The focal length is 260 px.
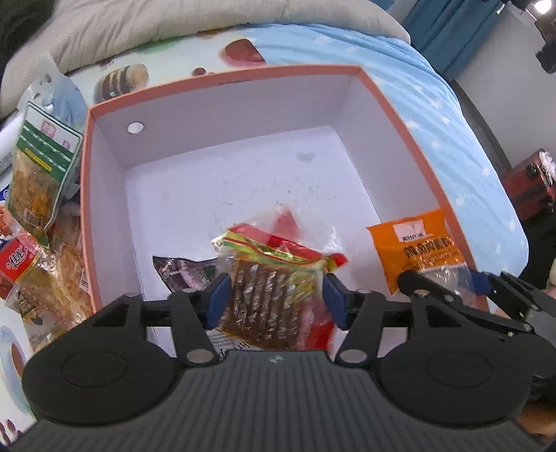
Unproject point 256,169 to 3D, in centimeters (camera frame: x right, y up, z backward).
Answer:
(-2.6, 6.0, -31.8)

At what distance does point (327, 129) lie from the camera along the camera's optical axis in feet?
1.171

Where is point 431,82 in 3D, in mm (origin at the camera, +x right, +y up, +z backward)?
(381, 334, -493)

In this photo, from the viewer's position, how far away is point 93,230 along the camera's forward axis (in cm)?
16.4

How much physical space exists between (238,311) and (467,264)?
0.677 ft

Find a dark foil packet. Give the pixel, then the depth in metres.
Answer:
[177,273], 0.258 metres

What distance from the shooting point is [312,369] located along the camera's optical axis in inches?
2.17

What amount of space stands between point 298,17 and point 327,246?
0.478 metres

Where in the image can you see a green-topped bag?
[36,173]

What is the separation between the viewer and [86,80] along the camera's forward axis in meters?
0.321

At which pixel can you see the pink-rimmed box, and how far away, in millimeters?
[222, 78], 222 millimeters

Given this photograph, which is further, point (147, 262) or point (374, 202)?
point (374, 202)

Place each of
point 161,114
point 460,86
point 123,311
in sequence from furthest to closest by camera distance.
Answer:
point 460,86
point 161,114
point 123,311

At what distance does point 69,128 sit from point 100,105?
0.143ft

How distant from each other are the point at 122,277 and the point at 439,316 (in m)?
0.233

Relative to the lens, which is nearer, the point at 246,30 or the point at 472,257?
the point at 472,257

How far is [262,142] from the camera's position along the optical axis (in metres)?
0.332

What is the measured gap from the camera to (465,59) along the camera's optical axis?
49.91 inches

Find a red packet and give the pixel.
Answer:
[17,266]

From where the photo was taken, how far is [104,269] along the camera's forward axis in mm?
166

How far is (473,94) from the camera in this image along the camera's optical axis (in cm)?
143.0
